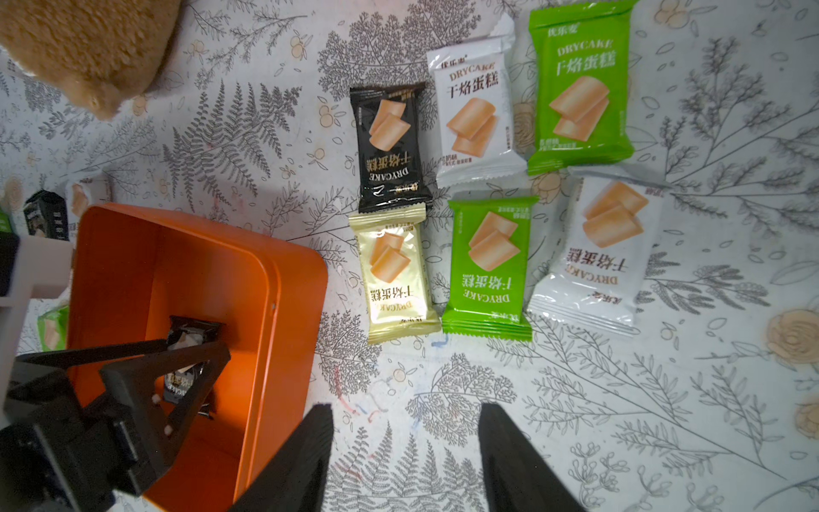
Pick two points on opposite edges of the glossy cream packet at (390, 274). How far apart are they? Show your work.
Actual size ≈ 4.4 cm
Endpoints: (362, 279), (424, 269)
Apparent size = √((424 - 362)² + (279 - 269)²) = 63 px
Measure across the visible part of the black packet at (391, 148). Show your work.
Actual size ≈ 7.7 cm
Endpoints: (387, 87), (395, 206)
Apparent size = √((395 - 387)² + (206 - 87)²) = 119 px
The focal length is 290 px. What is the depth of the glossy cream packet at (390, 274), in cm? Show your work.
Distance = focal length × actual size / apparent size = 290 × 4.4 / 63 = 20.3 cm
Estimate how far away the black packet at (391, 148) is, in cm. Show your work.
Distance = focal length × actual size / apparent size = 290 × 7.7 / 119 = 18.8 cm
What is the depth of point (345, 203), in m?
0.22
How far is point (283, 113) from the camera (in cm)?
23.1
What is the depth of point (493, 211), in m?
0.17
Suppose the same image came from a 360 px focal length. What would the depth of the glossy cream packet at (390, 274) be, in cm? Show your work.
Distance = focal length × actual size / apparent size = 360 × 4.4 / 63 = 25.1 cm
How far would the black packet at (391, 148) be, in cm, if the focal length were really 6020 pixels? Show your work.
Distance = focal length × actual size / apparent size = 6020 × 7.7 / 119 = 389.5 cm
